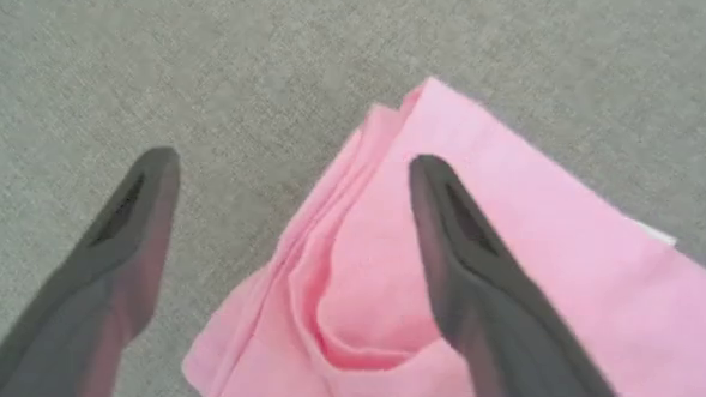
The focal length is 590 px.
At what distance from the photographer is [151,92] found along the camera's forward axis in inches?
9.05

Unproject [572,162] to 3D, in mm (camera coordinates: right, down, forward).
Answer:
(75, -13, 218)

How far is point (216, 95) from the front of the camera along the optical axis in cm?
22.8

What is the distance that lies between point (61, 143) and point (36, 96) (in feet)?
0.083

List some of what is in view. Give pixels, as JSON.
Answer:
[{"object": "pink fabric", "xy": [685, 377]}]

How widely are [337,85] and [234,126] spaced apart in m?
0.043

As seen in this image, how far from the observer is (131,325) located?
0.083 meters

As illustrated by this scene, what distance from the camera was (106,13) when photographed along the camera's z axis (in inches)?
9.24

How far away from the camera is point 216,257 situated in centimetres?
22.2

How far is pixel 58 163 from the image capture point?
23.2cm

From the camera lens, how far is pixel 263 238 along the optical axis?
221mm

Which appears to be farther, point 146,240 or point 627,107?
point 627,107

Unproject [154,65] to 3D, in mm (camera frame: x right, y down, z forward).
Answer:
(-81, -54, 231)

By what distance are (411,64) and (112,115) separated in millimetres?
122

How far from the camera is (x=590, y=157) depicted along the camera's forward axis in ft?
0.713

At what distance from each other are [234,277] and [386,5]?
0.119m
